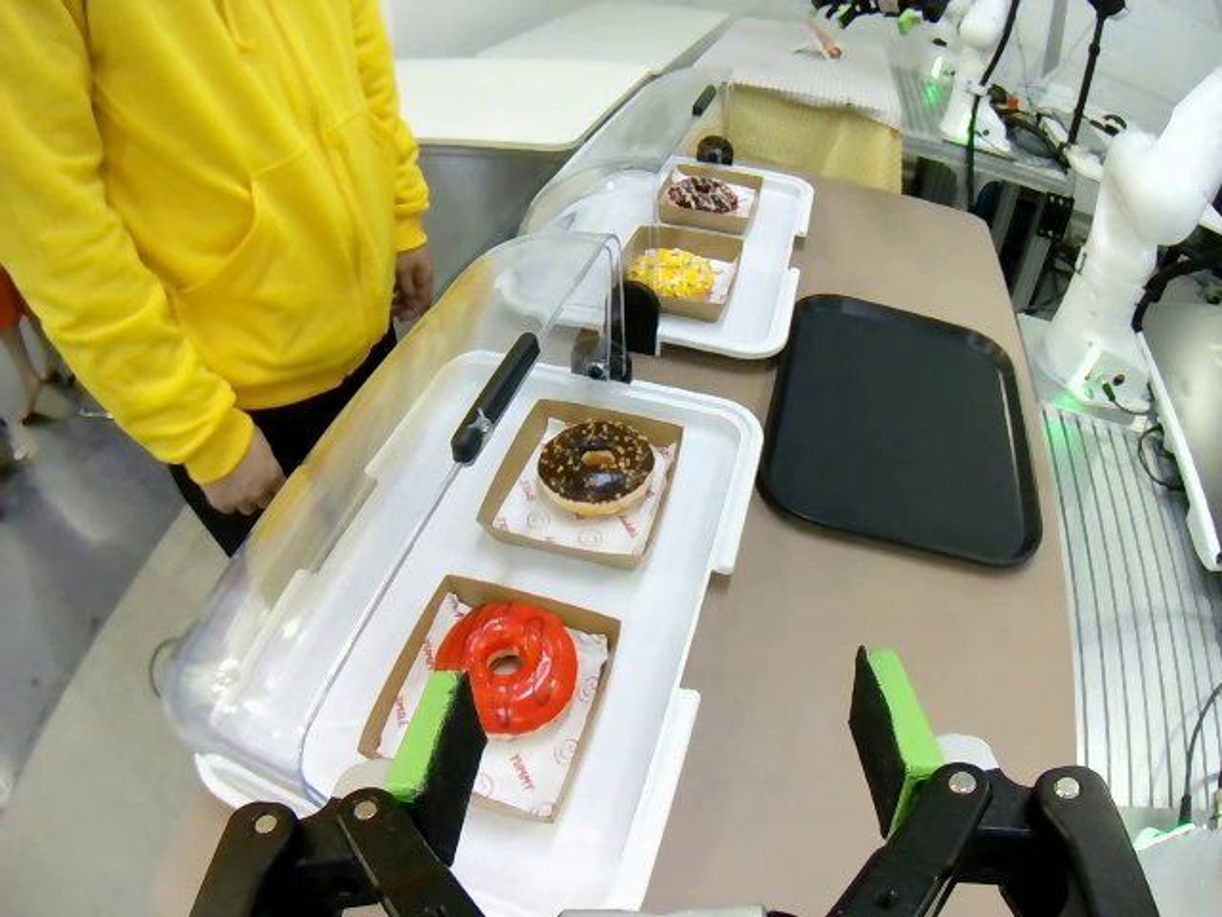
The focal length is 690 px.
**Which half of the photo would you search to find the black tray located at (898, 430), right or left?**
right

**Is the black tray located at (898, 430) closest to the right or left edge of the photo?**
right

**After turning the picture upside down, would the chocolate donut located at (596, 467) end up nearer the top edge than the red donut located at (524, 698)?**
no

